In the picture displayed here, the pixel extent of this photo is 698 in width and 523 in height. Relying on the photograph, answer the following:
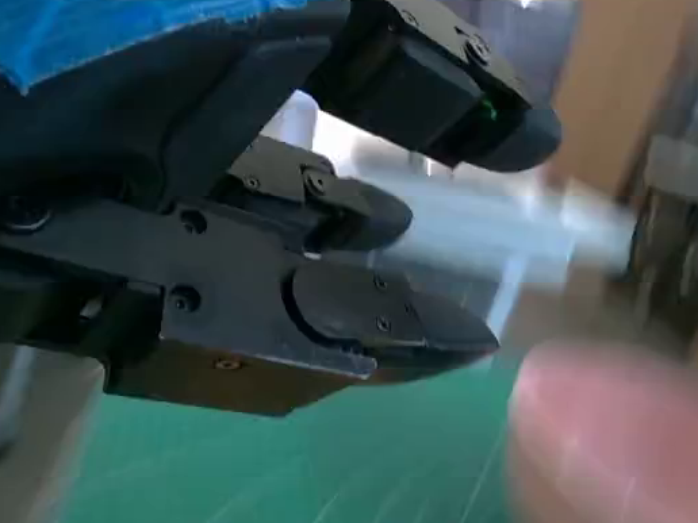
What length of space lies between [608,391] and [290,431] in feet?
0.749

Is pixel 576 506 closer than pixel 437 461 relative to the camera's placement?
Yes

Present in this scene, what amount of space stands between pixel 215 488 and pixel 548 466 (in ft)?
0.599

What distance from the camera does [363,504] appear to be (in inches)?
12.93

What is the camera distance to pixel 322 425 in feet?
1.272

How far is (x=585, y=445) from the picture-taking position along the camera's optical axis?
39.2 cm

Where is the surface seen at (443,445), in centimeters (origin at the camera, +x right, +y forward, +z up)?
(7.0, 40.6, -13.7)

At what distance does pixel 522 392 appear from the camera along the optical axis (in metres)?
0.321

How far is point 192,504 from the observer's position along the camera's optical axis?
0.955 feet

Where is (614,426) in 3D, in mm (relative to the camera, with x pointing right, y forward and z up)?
(191, 395, -118)

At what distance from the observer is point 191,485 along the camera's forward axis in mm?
303

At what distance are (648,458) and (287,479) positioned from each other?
0.842ft

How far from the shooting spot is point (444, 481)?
36.9 centimetres

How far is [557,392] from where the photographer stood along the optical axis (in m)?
0.371

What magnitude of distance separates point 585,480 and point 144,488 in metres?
0.228

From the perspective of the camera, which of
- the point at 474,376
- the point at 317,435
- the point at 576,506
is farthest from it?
the point at 474,376

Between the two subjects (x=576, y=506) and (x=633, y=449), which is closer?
(x=576, y=506)

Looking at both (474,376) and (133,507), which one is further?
(474,376)

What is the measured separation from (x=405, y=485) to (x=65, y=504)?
0.666 feet

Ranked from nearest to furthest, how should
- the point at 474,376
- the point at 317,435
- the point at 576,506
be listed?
the point at 576,506, the point at 317,435, the point at 474,376

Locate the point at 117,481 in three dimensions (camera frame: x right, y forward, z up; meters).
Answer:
(-0.129, 0.290, -0.123)

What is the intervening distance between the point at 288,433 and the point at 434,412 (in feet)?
0.436

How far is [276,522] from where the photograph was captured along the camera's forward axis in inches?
11.72
